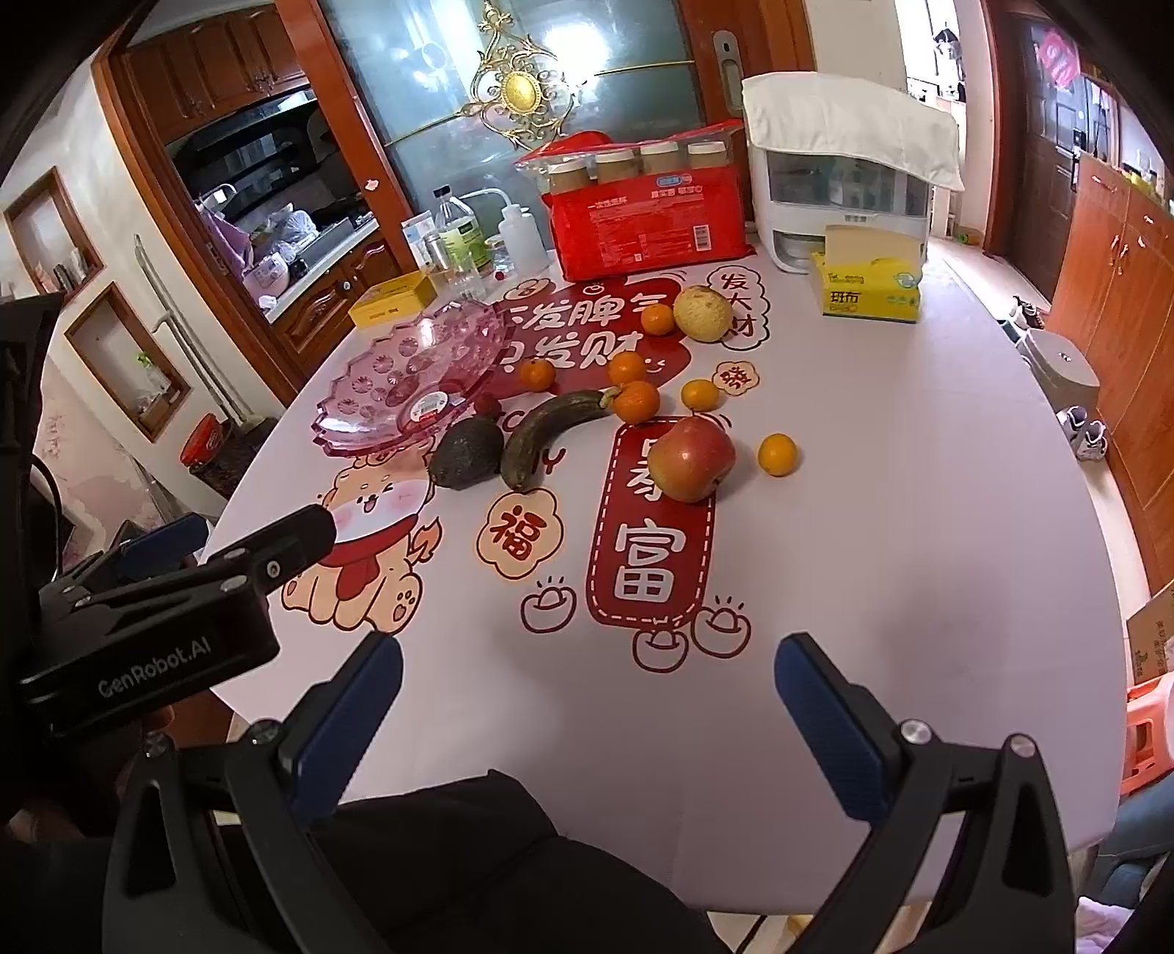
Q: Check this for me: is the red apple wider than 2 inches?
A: Yep.
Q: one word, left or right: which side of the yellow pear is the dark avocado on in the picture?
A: Left.
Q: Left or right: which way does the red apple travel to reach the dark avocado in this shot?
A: Left.
